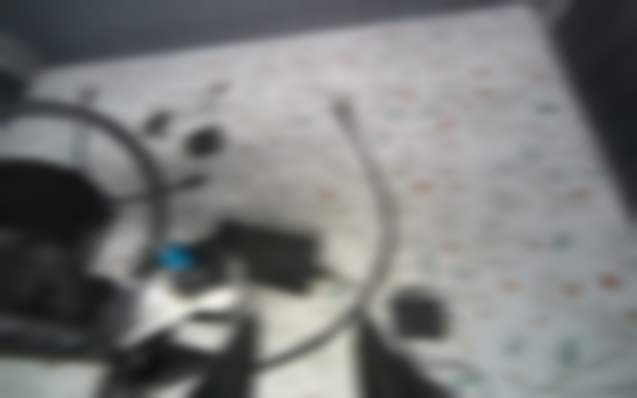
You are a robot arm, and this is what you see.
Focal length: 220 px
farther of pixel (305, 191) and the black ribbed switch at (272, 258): pixel (305, 191)
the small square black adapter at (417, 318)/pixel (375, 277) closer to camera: small square black adapter at (417, 318)
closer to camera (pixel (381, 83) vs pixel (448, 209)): pixel (448, 209)
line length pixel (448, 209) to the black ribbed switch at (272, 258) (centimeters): 23
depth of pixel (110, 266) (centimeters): 34
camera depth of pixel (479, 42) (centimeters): 37
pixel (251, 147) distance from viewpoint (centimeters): 38
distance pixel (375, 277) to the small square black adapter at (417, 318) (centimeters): 6
